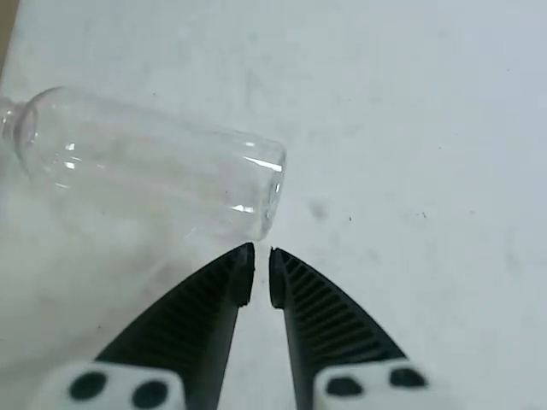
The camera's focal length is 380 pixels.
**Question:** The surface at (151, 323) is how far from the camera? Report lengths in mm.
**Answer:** 95

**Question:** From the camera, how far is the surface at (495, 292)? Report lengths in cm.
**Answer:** 21.1

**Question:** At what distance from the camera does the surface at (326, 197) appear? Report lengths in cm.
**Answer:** 20.5

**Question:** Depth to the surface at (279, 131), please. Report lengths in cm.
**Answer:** 21.3

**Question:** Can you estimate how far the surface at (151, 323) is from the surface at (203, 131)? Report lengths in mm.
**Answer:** 127

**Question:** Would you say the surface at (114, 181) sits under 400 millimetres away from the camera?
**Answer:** Yes.

